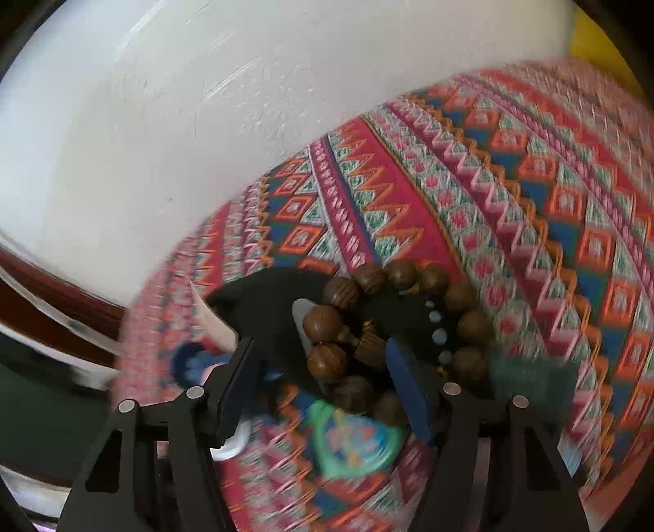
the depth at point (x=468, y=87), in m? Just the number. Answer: 0.212
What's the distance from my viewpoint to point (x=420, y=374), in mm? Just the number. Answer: 80
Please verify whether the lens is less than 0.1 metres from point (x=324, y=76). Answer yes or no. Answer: no
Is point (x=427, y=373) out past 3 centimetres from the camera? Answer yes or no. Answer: yes
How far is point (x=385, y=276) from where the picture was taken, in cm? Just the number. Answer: 15.6
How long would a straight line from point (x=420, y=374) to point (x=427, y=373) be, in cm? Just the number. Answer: 0.3
